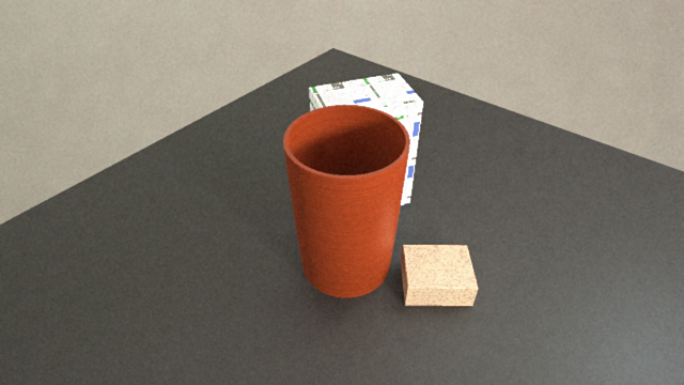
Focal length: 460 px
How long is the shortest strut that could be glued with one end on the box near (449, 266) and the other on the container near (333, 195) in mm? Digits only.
10
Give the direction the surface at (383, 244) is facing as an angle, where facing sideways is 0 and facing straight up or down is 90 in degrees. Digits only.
3
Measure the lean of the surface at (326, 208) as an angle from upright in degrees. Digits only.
2
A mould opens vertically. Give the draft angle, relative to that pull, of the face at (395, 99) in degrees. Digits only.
89
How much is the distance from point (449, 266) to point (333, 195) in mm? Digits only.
157
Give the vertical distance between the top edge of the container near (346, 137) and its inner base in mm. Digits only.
152
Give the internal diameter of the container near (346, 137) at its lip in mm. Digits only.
97
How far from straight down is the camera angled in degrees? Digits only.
48
